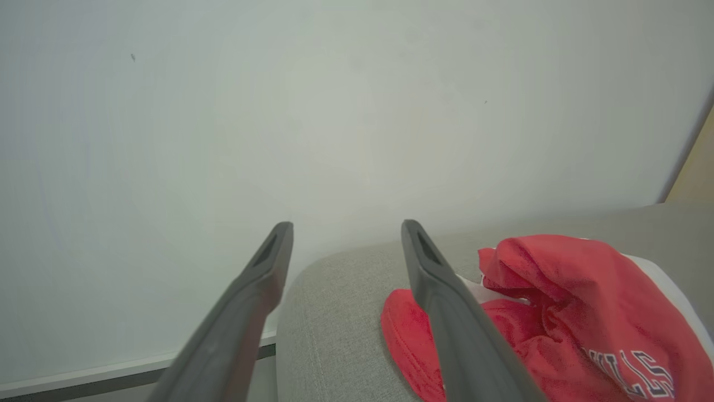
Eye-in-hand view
**Question:** need distance the spot at (x=184, y=367) to the spot at (x=483, y=100)
In centimetres, please. Reply in plain English.
**Answer:** The distance from the spot at (x=184, y=367) to the spot at (x=483, y=100) is 53.4 centimetres.

**Question:** How far from the camera would you say the spot at (x=483, y=100) is? In centimetres, please. Reply in plain English.
**Answer:** The distance from the camera to the spot at (x=483, y=100) comes out to 46.3 centimetres.

**Question:** Find the depth of the spot at (x=60, y=127). In centimetres, please. Reply in plain English.
**Answer:** The z-distance from the camera to the spot at (x=60, y=127) is 31.4 centimetres.

